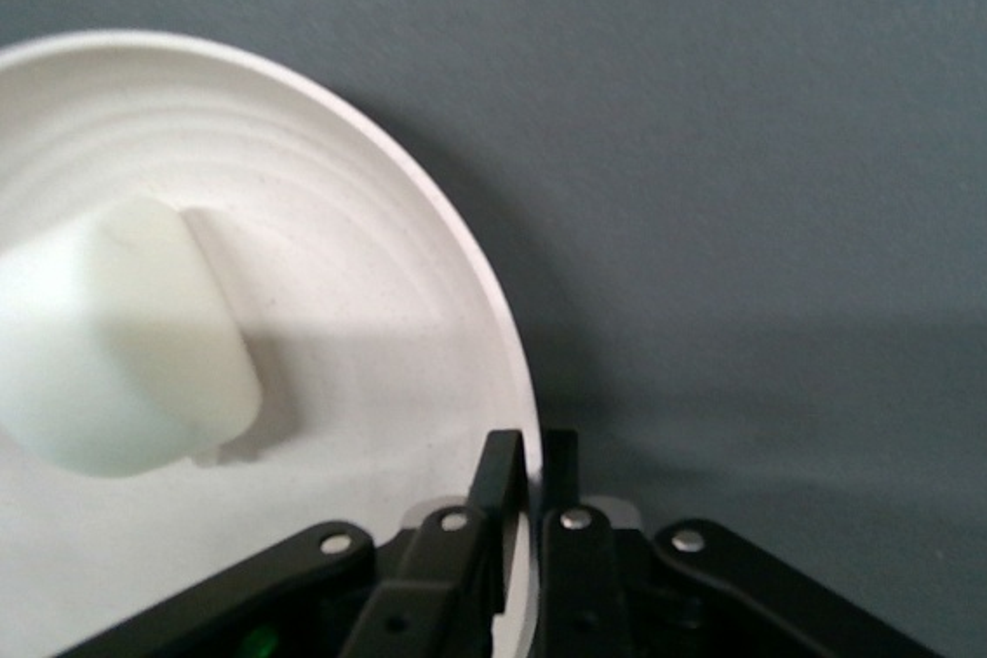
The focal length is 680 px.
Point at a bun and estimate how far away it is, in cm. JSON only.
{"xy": [114, 343], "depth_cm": 15.3}
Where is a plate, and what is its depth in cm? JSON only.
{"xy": [366, 275], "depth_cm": 17.8}
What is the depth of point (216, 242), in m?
0.18
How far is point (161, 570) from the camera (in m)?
0.20
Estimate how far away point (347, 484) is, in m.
0.19
